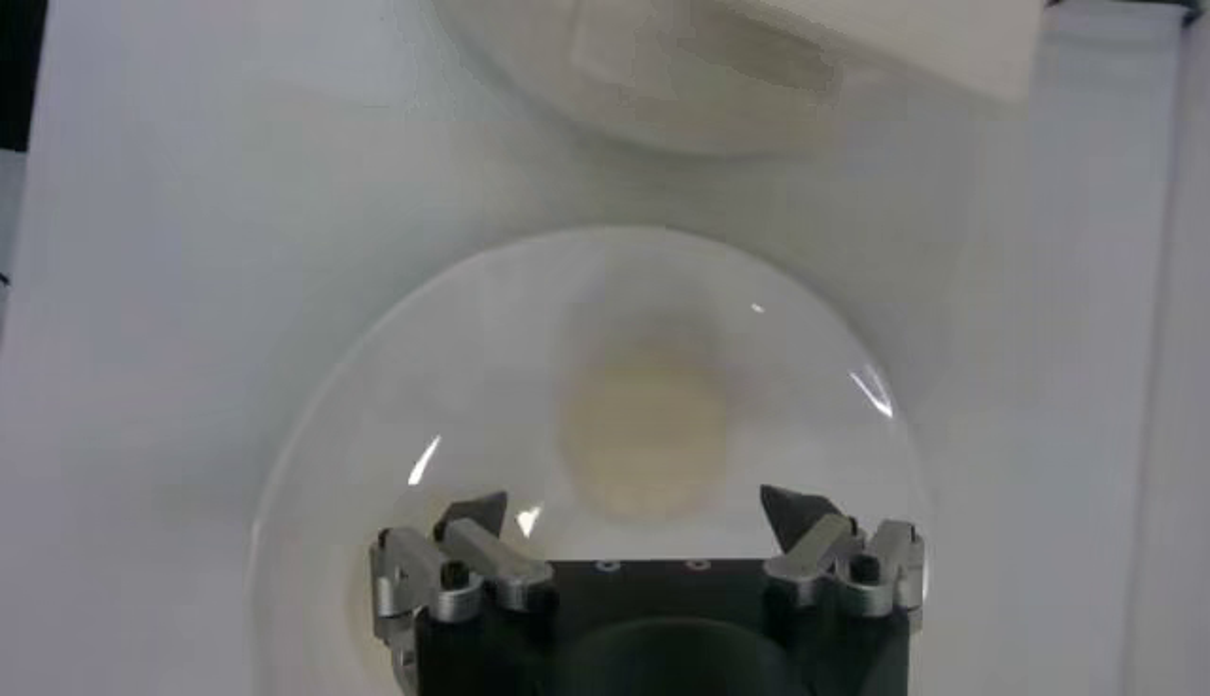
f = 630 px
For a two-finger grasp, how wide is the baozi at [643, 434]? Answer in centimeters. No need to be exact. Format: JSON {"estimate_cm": 8}
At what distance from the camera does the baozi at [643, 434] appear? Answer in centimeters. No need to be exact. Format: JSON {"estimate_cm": 30}
